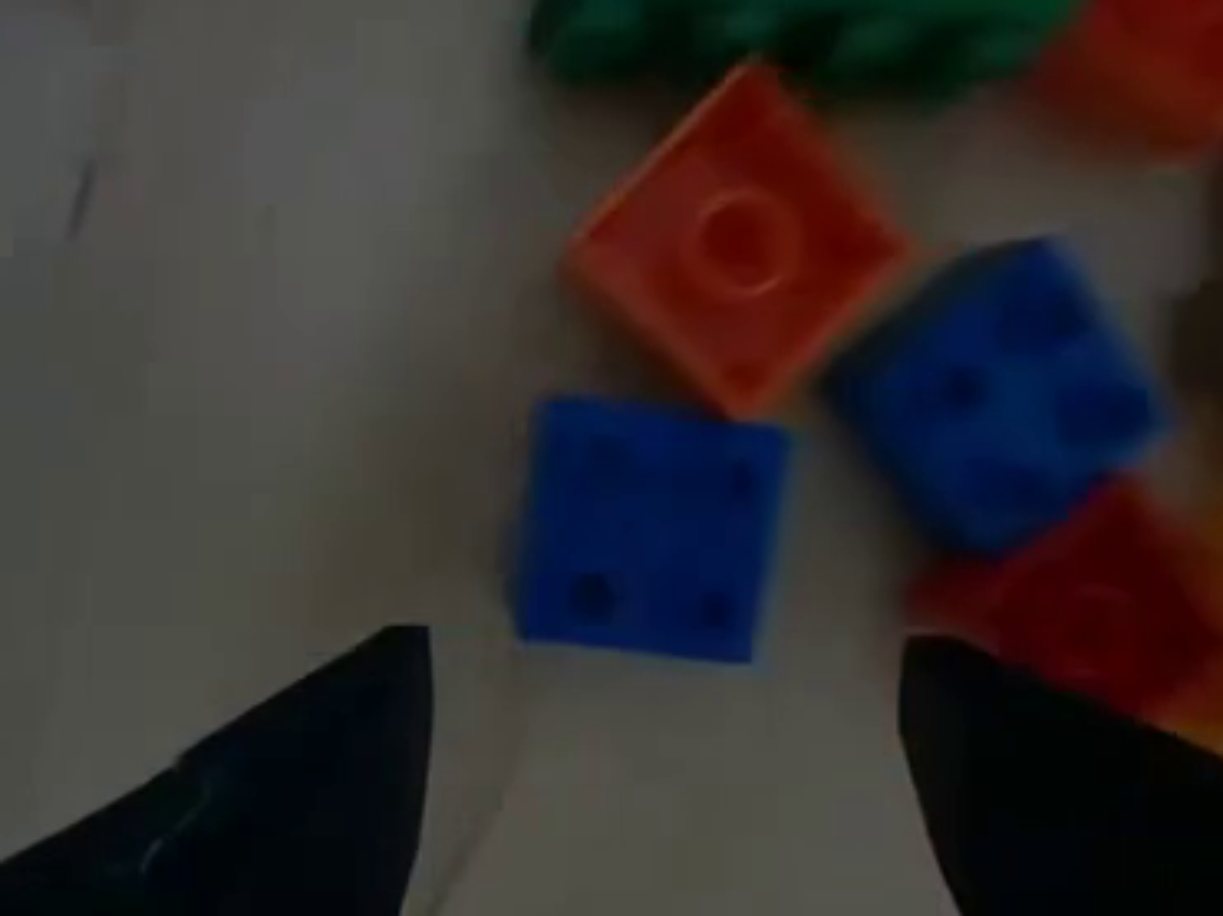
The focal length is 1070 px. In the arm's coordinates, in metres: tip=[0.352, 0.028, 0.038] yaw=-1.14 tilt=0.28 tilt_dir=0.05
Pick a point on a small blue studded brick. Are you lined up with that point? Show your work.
Small blue studded brick: at (657, 482)
Spot straight below the gripper: (634, 609)
Error right in the picture ≈ 0.003 m
Error up in the picture ≈ 0.017 m
Picture right, in the arm's axes = (cos(yaw), sin(yaw)) = (cos(-1.14), sin(-1.14)) = (0.418, -0.909)
Picture up, in the arm's axes = (-sin(yaw), cos(yaw)) = (0.909, 0.418)
Move = error right · picture right + error up · picture up = 0.003 · (0.418, -0.909) + 0.017 · (0.909, 0.418) = (0.017, 0.004) m
Goal = tip + move = (0.352, 0.028) + (0.017, 0.004) = (0.369, 0.032) m
Distance to move = √(0.017² + 0.004²) = 0.017 m
Lined up (within 0.02 m)? 0.017 < 0.02, so yes
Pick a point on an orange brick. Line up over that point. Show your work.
Orange brick: at (740, 248)
Spot straight below the gripper: (634, 609)
Error right in the picture ≈ 0.014 m
Error up in the picture ≈ 0.047 m
Picture right, in the arm's axes = (cos(yaw), sin(yaw)) = (cos(-1.14), sin(-1.14)) = (0.418, -0.909)
Picture up, in the arm's axes = (-sin(yaw), cos(yaw)) = (0.909, 0.418)
Move = error right · picture right + error up · picture up = 0.014 · (0.418, -0.909) + 0.047 · (0.909, 0.418) = (0.049, 0.007) m
Goal = tip + move = (0.352, 0.028) + (0.049, 0.007) = (0.401, 0.035) m
Distance to move = √(0.049² + 0.007²) = 0.049 m
Lined up before moving (within 0.02 m)? 0.049 ≥ 0.02, so no
